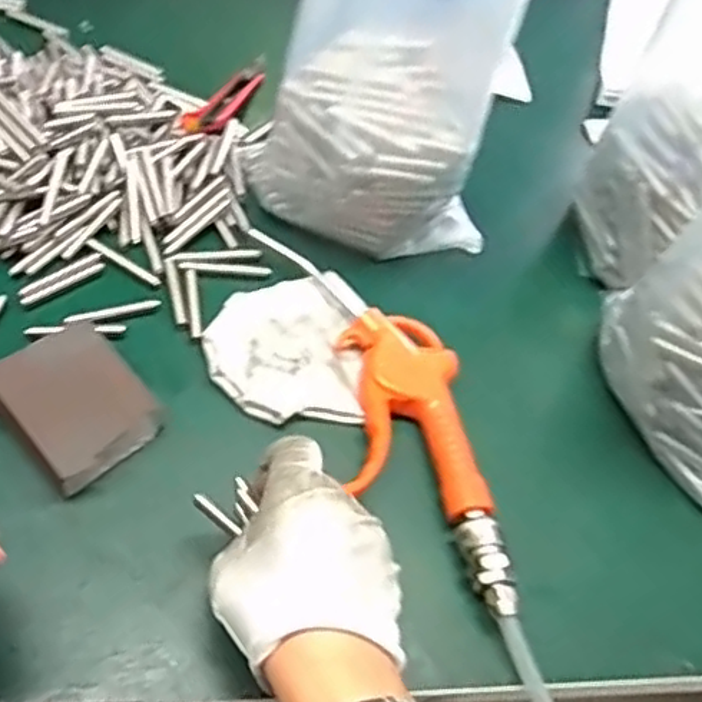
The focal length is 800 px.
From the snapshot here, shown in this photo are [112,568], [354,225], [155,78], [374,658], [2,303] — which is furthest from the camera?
[155,78]

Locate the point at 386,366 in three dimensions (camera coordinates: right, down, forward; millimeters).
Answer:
(17, 10, 483)

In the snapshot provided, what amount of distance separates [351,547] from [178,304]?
223mm

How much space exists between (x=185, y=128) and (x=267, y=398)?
0.240 m

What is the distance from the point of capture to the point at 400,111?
50.5cm

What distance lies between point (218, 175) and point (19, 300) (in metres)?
0.175

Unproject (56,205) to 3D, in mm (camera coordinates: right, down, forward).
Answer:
(-195, -95, 510)

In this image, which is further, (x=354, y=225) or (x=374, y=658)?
(x=354, y=225)

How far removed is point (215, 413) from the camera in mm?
459

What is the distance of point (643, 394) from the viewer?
1.585ft

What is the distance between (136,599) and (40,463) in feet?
0.314

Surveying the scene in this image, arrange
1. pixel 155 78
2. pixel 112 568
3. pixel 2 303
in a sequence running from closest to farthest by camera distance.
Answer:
1. pixel 112 568
2. pixel 2 303
3. pixel 155 78

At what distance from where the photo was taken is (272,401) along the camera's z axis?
1.491 ft

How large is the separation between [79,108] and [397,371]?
0.963ft

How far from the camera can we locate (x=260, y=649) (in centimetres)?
30.6

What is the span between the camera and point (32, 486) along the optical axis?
40.0cm

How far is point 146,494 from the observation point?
0.415 m

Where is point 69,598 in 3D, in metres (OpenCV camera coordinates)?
(-0.138, 0.121, 0.366)

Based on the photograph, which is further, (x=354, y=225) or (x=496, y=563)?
(x=354, y=225)

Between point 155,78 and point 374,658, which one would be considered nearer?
point 374,658

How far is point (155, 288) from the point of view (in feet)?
1.658

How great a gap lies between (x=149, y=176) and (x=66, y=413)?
8.54 inches

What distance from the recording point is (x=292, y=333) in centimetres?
49.2
